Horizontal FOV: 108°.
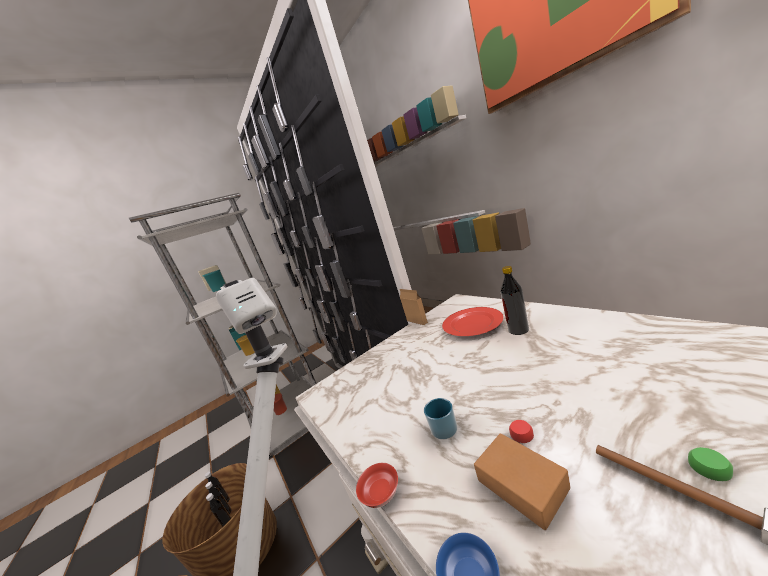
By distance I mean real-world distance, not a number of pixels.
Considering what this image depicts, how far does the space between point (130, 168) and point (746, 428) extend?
412.4 centimetres

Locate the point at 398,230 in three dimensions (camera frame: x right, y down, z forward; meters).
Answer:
(0.195, -0.775, 3.779)

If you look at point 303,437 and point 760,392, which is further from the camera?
point 303,437

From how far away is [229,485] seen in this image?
1.679 metres

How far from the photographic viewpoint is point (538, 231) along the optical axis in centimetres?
233.3

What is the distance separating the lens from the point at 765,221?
142.5cm

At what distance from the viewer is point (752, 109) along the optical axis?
132.4 centimetres

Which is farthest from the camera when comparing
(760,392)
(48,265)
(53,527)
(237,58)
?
(237,58)

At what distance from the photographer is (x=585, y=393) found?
721mm

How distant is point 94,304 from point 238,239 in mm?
1420

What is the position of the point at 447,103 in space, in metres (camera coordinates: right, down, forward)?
(0.498, -1.446, 2.198)

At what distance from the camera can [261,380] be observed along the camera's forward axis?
48.7 cm

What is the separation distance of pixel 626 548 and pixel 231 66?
167.41 inches

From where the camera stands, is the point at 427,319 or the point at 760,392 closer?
the point at 760,392

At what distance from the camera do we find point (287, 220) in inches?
96.76

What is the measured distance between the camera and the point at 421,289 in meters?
3.915

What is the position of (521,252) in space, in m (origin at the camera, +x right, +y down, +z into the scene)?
(1.239, -0.320, 2.527)

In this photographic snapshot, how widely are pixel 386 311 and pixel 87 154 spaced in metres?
3.177

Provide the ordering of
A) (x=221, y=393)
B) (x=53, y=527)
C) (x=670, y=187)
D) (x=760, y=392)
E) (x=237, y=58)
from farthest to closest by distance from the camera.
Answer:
(x=221, y=393) → (x=237, y=58) → (x=53, y=527) → (x=670, y=187) → (x=760, y=392)

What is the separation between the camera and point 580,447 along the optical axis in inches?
23.56

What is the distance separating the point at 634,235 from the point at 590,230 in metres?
0.251

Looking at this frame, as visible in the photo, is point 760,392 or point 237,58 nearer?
point 760,392

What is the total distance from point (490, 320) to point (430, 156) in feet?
7.349
